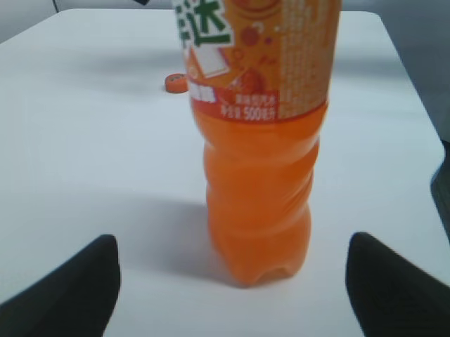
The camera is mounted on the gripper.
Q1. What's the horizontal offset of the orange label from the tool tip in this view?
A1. right by 0.8 cm

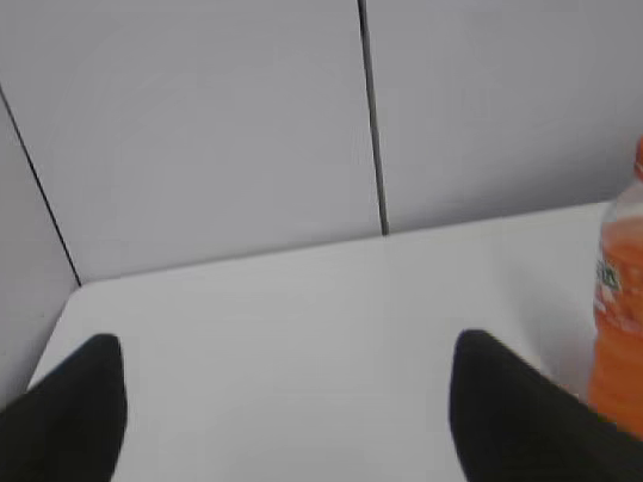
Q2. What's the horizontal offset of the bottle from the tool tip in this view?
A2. right by 23.5 cm

